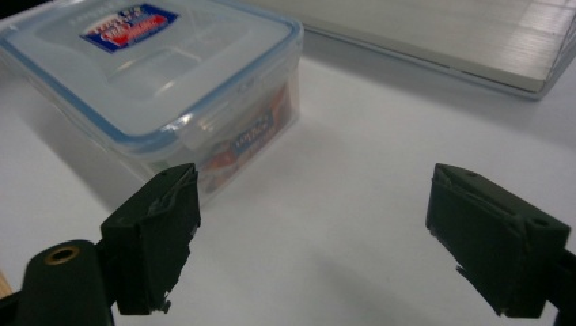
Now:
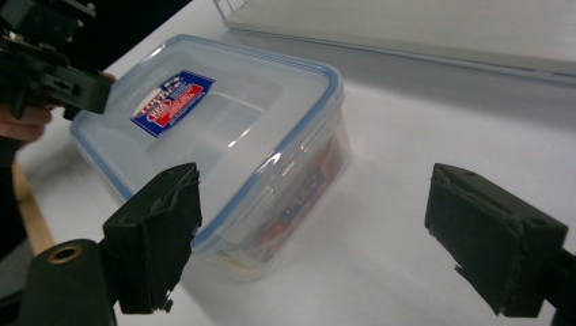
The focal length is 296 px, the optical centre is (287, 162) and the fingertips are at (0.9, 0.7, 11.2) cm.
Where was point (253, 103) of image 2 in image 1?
[217, 37]
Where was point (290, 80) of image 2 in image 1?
[254, 24]
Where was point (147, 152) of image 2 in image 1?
[99, 66]
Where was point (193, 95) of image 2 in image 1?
[156, 24]
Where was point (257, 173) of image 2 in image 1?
[217, 88]
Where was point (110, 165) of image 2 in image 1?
[53, 75]
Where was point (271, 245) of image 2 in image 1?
[216, 175]
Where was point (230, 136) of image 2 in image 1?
[192, 59]
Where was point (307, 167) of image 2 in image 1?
[263, 101]
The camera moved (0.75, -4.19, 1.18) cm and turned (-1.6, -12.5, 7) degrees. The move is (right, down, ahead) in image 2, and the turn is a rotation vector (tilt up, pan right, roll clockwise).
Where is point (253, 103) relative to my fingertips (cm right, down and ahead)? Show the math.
Same point in image 1: (217, 37)
Lens distortion: small
Corrected for the turn = (217, 37) rotated by (1.6, 12.5, -7) degrees = (267, 37)
Disparity in y = 37 − 103 = -66 px
Pixels from centre = 37 − 162 = -125 px
Depth = (focal length × move down − pixels from centre × move ahead) ÷ disparity = (296 × (-4.19) − (-125) × 1.18) ÷ (-66) = (-1240.24 − (-147.5)) ÷ (-66) = -1092.74 ÷ (-66) = 16.6 cm
Right of the camera = (x − centre x) × depth ÷ focal length = (253 − 287) × 16.6 ÷ 296 = -1.9 cm
Down from the camera = (y − centre y) × depth ÷ focal length = (103 − 162) × 16.6 ÷ 296 = -3.3 cm
From the fingertips = (right, down, depth) − fingertips = (-1.9, -3.3, 16.6) − (0.9, 0.7, 11.2) = (-2.8, -4.0, 5.4) cm
Between the fingers? no
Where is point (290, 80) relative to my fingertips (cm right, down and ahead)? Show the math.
Same point in image 1: (254, 24)
Lens distortion: small
Corrected for the turn = (254, 24) rotated by (1.6, 12.5, -7) degrees = (301, 16)
Disparity in y = 16 − 80 = -64 px
Pixels from centre = 16 − 162 = -146 px
Depth = (focal length × move down − pixels from centre × move ahead) ÷ disparity = (296 × (-4.19) − (-146) × 1.18) ÷ (-64) = (-1240.24 − (-172.28)) ÷ (-64) = -1067.96 ÷ (-64) = 16.7 cm
Right of the camera = (x − centre x) × depth ÷ focal length = (290 − 287) × 16.7 ÷ 296 = 0.2 cm
Down from the camera = (y − centre y) × depth ÷ focal length = (80 − 162) × 16.7 ÷ 296 = -4.6 cm
From the fingertips = (right, down, depth) − fingertips = (0.2, -4.6, 16.7) − (0.9, 0.7, 11.2) = (-0.7, -5.3, 5.5) cm
Between the fingers? no
